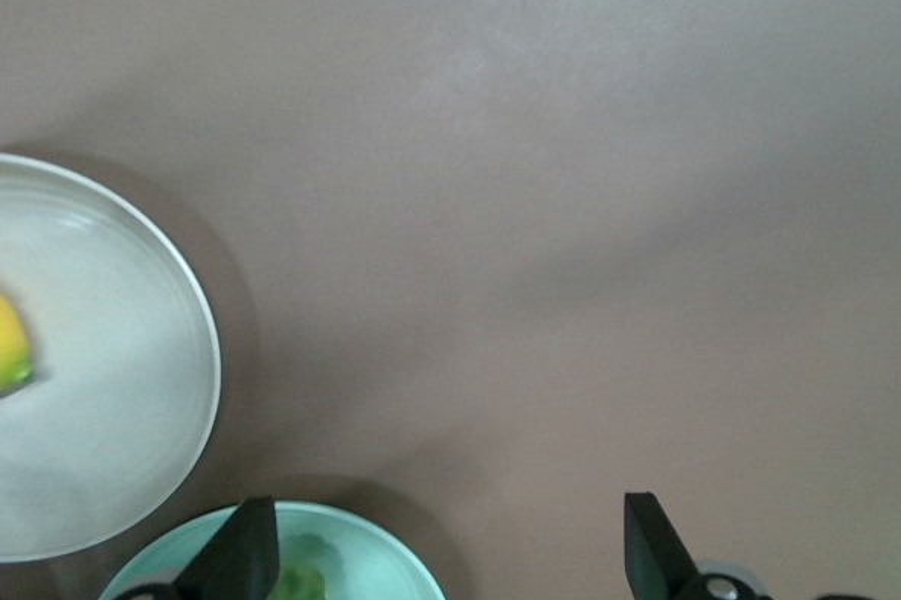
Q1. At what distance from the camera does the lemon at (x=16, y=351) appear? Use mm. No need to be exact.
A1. 292

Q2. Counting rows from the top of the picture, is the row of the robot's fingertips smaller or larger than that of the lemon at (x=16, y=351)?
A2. larger

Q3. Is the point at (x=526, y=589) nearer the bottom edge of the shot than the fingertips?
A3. yes

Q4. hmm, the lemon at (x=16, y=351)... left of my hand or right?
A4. left

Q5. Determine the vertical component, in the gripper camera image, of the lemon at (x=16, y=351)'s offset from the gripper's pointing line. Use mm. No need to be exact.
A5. up 13

